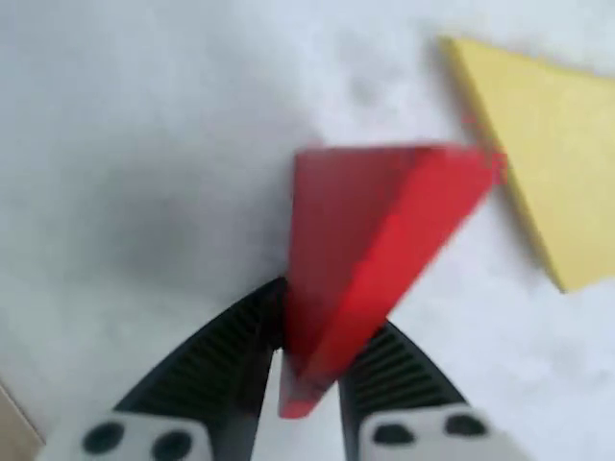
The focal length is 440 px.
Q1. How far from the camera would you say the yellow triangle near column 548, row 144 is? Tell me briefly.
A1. The camera sees the yellow triangle near column 548, row 144 at a depth of 9.1 centimeters.

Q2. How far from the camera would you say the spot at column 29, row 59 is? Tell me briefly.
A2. The camera sees the spot at column 29, row 59 at a depth of 9.4 centimeters.

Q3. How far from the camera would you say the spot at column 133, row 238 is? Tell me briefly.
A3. The camera sees the spot at column 133, row 238 at a depth of 11.4 centimeters.

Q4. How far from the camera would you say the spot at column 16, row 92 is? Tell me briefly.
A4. The camera sees the spot at column 16, row 92 at a depth of 9.8 centimeters.

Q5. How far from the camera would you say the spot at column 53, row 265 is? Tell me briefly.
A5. The camera sees the spot at column 53, row 265 at a depth of 12.1 centimeters.

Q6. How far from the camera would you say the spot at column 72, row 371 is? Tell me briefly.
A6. The camera sees the spot at column 72, row 371 at a depth of 14.2 centimeters.

